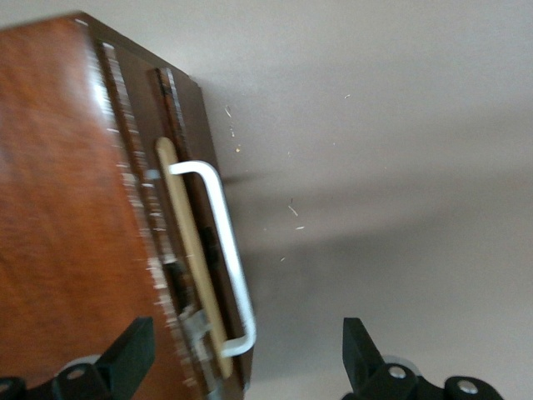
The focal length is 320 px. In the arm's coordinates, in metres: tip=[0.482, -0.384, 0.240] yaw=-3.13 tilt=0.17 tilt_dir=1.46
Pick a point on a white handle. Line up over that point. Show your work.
White handle: at (237, 346)
Spot straight below the gripper: (264, 204)
Error right in the picture: about -0.018 m
Error up in the picture: about -0.078 m
Picture right, in the arm's axes = (cos(yaw), sin(yaw)) = (cos(-3.13), sin(-3.13)) = (-1.000, -0.012)
Picture up, in the arm's axes = (-sin(yaw), cos(yaw)) = (0.012, -1.000)
Move = error right * picture right + error up * picture up = -0.018 * (-1.000, -0.012) + (-0.078) * (0.012, -1.000) = (0.017, 0.078) m
New position = tip + move = (0.482, -0.384) + (0.017, 0.078) = (0.499, -0.306) m
Distance to move = sqrt(0.017^2 + 0.078^2) = 0.080 m
Lined up before moving (within 0.02 m)? 0.080 >= 0.02, so no
